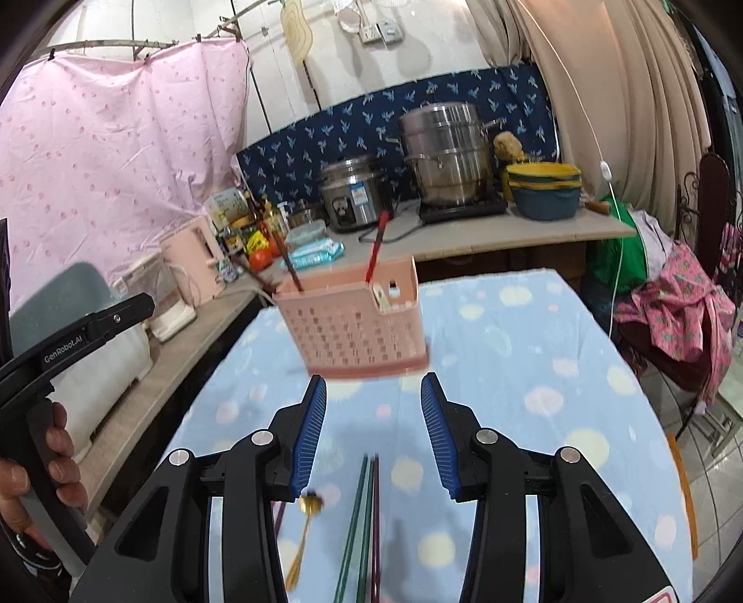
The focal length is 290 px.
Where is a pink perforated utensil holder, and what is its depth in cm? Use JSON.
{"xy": [344, 337], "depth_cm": 37.4}
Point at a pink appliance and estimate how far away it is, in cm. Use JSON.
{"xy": [189, 247], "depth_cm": 70.3}
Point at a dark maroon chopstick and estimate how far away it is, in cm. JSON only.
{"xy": [375, 465], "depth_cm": 27.9}
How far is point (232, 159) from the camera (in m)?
1.15
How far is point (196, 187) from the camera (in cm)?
98.6
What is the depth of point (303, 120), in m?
1.03
